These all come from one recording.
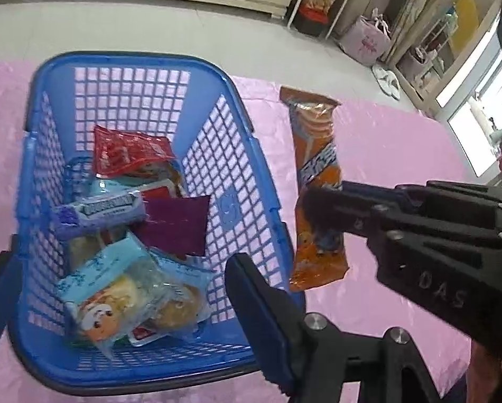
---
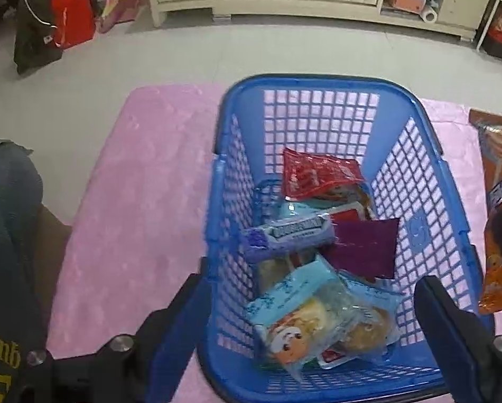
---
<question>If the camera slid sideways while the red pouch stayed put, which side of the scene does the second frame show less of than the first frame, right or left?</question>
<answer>right</answer>
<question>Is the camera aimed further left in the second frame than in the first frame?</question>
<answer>yes</answer>
